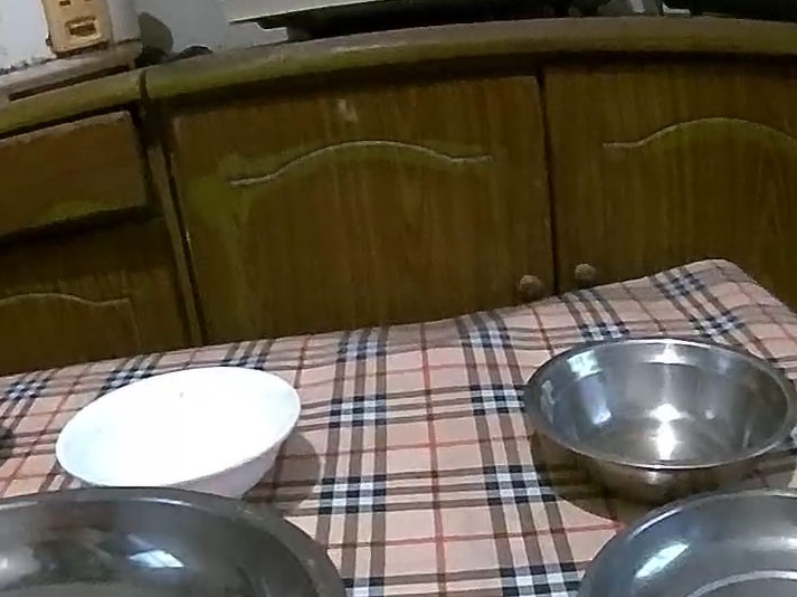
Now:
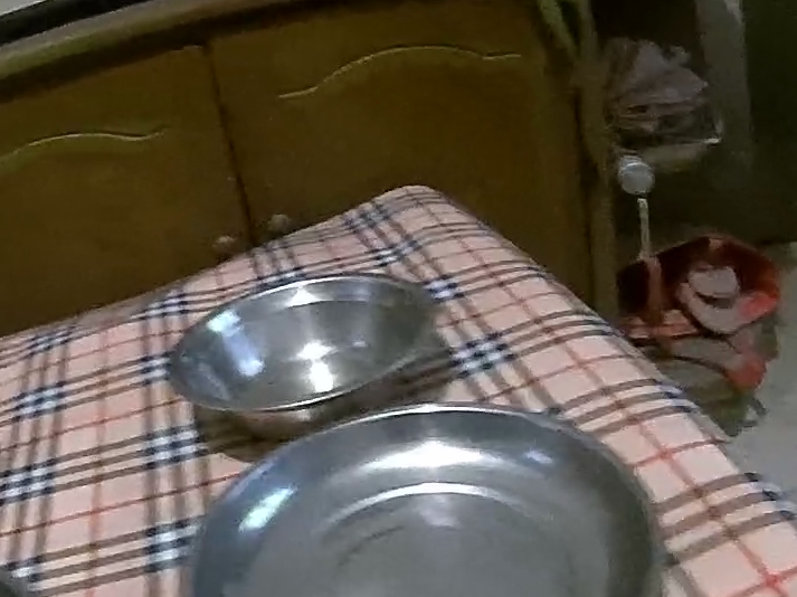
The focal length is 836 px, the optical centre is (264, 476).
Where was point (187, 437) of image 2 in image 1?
[530, 478]
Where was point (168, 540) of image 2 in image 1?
[524, 584]
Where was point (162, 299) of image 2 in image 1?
[481, 328]
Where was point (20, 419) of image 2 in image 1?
[337, 426]
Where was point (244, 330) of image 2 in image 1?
[599, 376]
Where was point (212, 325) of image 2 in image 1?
[572, 365]
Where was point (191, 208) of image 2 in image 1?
[500, 241]
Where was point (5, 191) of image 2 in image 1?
[312, 187]
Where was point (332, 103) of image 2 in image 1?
[654, 162]
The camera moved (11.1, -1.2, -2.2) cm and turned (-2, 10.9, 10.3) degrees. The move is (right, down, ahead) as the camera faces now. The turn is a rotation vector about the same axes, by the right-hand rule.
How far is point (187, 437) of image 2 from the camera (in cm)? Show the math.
Same point in image 1: (530, 478)
Lens distortion: too large to triangulate
Depth ~ 52.2 cm
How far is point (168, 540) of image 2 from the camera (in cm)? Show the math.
Same point in image 1: (524, 584)
Lens distortion: too large to triangulate
Depth ~ 44.2 cm
